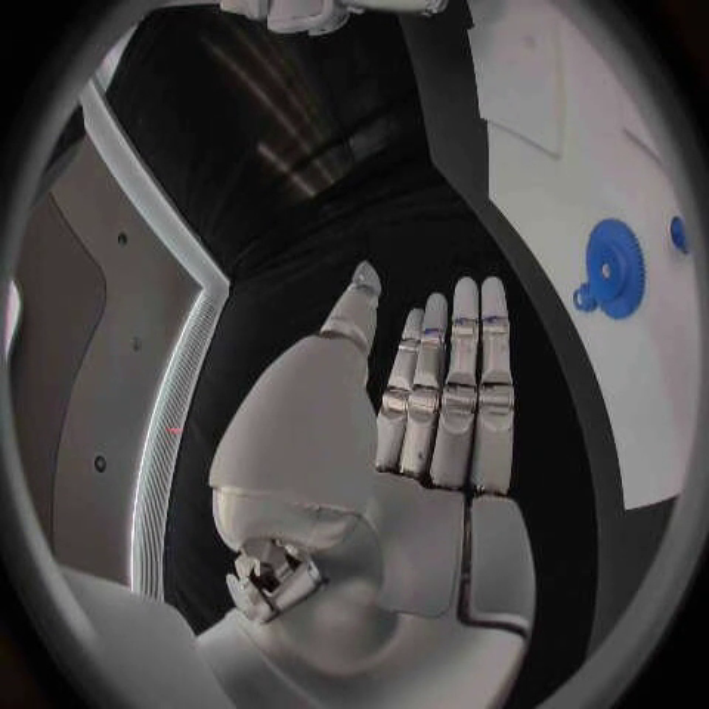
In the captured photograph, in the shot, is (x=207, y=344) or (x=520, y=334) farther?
(x=207, y=344)

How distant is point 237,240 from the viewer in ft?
3.871

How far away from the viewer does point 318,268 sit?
3.373 feet

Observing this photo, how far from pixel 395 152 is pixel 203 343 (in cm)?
157.6

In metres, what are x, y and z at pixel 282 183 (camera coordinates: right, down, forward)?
(-0.440, -0.801, 0.971)

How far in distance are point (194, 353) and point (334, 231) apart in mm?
1161

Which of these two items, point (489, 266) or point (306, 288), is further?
point (306, 288)

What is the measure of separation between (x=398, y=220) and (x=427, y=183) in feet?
0.999

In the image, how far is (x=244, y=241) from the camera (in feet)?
3.928

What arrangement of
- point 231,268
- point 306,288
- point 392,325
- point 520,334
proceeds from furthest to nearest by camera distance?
point 231,268, point 306,288, point 392,325, point 520,334

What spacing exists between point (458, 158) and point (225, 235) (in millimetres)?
1458

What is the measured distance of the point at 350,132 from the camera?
80.4 centimetres

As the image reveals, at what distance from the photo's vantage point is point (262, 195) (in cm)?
100.3

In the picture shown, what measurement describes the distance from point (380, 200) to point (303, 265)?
0.540 m

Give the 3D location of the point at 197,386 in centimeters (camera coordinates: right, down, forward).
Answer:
(-109.4, 17.5, 110.2)

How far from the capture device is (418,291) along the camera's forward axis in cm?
74.8

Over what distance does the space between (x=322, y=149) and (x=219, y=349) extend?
3.783 feet

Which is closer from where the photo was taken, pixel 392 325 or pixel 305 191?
pixel 392 325

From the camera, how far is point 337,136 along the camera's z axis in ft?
2.678

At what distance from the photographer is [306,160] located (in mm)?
894

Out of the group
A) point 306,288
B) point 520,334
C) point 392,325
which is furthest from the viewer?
point 306,288

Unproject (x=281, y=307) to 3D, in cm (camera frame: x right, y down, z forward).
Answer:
(-41.0, -19.9, 102.1)

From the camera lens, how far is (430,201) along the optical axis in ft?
3.002
